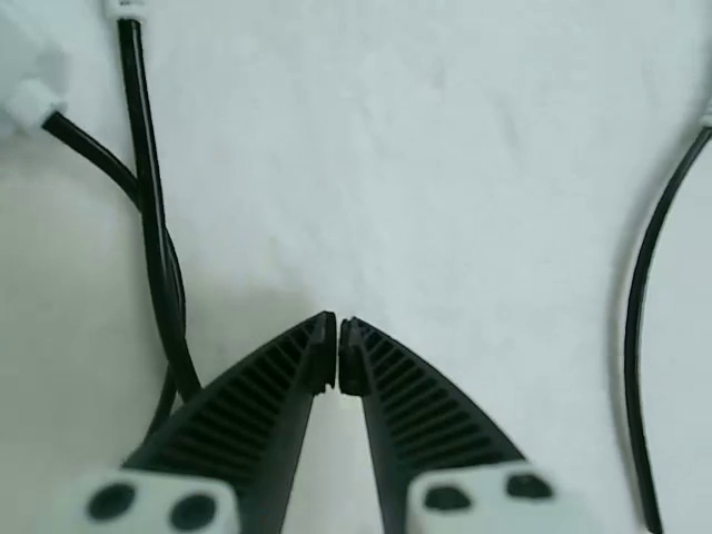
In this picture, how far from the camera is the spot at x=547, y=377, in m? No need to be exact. Approx. 0.18 m
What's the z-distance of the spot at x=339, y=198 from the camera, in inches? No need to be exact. Approx. 6 in
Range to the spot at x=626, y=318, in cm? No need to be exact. Approx. 18 cm
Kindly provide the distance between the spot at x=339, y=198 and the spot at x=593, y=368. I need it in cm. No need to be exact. Approx. 11 cm
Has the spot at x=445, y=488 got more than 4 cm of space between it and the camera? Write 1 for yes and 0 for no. 1
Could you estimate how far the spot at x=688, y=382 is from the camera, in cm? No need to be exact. Approx. 19 cm
